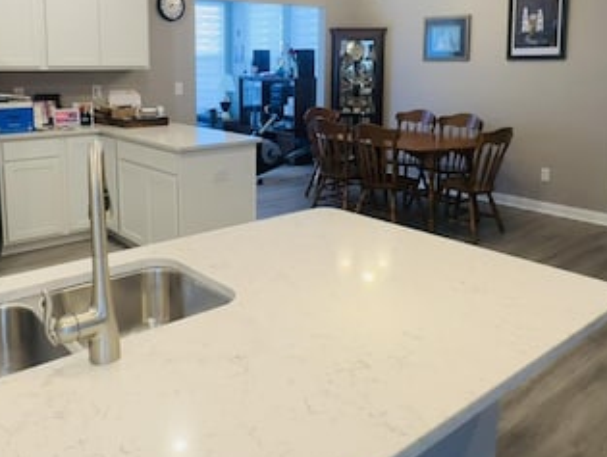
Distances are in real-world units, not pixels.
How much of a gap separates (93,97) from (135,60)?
497mm

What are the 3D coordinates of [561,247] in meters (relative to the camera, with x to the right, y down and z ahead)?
(1.94, 0.11, 4.52)

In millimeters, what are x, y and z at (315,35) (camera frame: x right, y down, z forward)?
(140, -2397, 6893)

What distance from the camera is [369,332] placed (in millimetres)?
1273

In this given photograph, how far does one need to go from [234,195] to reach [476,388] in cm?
298

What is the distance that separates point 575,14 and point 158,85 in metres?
3.74

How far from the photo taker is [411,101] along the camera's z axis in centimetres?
633

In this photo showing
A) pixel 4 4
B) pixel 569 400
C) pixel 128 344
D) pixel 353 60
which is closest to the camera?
pixel 128 344

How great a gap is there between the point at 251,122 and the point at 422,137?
3.15 m

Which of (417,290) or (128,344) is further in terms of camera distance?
(417,290)

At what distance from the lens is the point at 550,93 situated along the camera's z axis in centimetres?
524

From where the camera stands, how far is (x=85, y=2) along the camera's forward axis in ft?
13.8

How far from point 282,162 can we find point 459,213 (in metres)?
2.48

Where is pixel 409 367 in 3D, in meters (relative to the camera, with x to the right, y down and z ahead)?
(0.20, 0.25, 1.14)

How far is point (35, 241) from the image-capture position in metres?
4.32

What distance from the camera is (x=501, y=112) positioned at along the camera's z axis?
18.4 ft

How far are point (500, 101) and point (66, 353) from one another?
5.15 m

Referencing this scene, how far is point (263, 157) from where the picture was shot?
21.9 ft

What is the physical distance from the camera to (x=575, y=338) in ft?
4.26

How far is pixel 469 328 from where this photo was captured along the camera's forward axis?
51.0 inches

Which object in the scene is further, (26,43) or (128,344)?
(26,43)

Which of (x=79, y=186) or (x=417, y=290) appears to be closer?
(x=417, y=290)

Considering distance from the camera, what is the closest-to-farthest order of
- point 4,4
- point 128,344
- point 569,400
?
point 128,344, point 569,400, point 4,4
